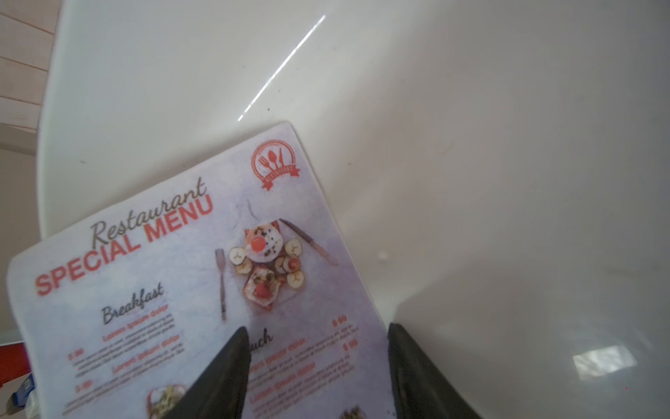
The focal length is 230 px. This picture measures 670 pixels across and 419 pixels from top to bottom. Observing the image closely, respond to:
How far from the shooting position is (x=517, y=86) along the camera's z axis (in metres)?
0.071

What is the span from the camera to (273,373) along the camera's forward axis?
0.095 meters

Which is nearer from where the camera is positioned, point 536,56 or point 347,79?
point 536,56

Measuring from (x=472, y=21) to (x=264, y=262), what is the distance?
0.110 metres

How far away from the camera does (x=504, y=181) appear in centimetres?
7.4

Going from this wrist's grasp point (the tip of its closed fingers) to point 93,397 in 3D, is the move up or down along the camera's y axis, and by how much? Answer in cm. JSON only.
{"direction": "down", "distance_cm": 2.2}

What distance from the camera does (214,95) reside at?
0.342 feet

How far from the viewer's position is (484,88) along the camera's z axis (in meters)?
0.075

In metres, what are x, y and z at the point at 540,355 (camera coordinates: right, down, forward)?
(0.068, 0.043, 0.073)

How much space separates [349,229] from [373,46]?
0.224ft

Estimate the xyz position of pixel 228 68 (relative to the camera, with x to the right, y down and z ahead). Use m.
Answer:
(-0.039, -0.054, 0.098)

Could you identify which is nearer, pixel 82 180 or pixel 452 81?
pixel 452 81

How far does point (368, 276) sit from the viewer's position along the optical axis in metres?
0.099

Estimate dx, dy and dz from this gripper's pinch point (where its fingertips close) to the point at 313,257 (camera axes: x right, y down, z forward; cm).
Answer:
(-0.9, -3.0, 0.7)

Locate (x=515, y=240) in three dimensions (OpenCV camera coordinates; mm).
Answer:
(62, 10, 74)

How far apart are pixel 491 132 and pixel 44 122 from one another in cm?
16.4

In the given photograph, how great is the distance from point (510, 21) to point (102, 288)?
0.176m

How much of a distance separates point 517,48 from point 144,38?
12.1 centimetres

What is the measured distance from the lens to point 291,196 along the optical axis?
104 mm

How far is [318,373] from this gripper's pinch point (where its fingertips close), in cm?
1.4

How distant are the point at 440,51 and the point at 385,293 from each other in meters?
0.086

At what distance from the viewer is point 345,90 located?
0.097 meters

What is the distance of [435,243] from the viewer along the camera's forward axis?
8.6cm

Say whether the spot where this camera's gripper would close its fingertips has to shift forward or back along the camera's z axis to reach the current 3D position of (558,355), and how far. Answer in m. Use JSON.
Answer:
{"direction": "back", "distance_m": 0.024}
